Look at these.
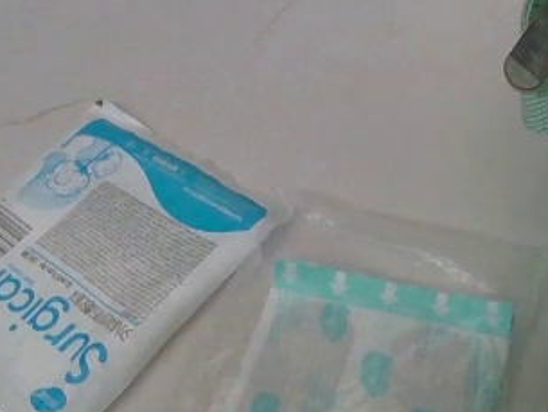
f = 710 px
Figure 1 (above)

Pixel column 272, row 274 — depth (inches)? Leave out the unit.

8.0

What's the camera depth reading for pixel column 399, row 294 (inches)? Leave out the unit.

7.3

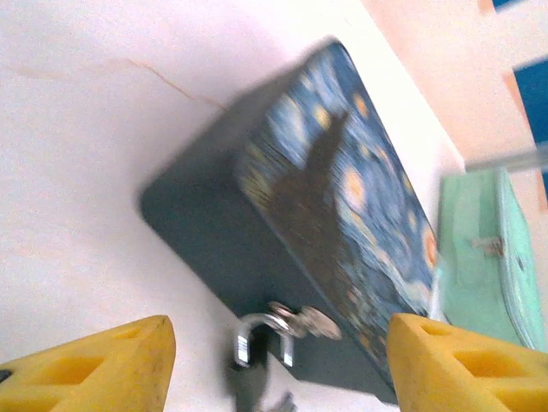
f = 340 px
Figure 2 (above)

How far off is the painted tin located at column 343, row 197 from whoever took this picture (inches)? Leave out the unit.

6.4

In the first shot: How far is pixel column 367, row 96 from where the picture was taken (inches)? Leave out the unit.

9.6

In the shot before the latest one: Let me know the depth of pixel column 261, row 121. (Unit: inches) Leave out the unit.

9.7

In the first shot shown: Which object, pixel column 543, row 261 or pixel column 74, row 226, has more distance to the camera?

pixel column 74, row 226

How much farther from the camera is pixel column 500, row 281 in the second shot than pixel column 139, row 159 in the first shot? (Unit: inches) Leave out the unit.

6.9

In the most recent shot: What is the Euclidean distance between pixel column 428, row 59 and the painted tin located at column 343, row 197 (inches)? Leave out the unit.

19.2

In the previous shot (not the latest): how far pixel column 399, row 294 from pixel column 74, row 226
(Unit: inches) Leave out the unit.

4.2

